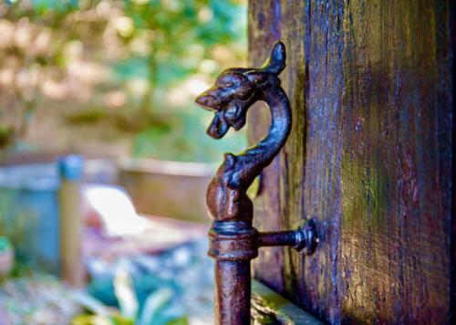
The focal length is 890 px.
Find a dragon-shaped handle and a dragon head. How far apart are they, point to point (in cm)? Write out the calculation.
Dragon-shaped handle: at (234, 117), depth ~ 50.9 cm
Dragon head: at (240, 92), depth ~ 50.3 cm
Gap across the image ~ 1.4 cm
Depth gap = 50.9 - 50.3 = 0.6 cm
Distance = sqrt(gap across the image**2 + depth gap**2) = sqrt(1.4**2 + 0.6**2) = 1.5 cm
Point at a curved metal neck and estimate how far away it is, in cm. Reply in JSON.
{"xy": [272, 137], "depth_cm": 52.1}
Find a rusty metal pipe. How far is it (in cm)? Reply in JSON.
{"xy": [278, 238], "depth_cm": 52.6}
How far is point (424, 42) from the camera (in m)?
0.408
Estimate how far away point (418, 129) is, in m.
0.417
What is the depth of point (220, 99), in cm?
50.4
